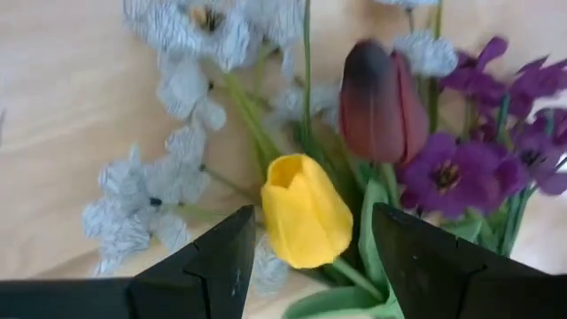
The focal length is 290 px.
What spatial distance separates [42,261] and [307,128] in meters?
0.121

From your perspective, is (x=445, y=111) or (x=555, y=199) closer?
(x=445, y=111)

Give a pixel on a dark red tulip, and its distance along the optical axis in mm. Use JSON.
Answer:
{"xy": [376, 101], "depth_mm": 101}

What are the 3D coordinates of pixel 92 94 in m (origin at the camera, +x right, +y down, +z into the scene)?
(-0.071, -0.025, 0.104)

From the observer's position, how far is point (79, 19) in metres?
0.098

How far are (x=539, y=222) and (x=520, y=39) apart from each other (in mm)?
165

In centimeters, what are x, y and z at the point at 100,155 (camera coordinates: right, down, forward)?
(-7.1, -0.3, 10.9)

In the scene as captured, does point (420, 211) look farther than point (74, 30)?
Yes

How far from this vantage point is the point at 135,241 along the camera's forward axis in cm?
11.9

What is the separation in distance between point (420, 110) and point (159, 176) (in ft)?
0.345

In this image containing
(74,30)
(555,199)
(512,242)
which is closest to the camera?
(74,30)

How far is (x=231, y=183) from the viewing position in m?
0.130

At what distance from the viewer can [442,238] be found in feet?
0.240

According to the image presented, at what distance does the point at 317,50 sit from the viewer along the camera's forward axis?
135mm

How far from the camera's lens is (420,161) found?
0.127m

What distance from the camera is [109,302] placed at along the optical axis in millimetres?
35

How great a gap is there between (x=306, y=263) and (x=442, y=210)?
2.90 inches

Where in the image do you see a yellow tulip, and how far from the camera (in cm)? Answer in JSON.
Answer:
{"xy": [301, 208], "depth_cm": 9.9}

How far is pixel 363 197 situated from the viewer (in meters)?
0.136
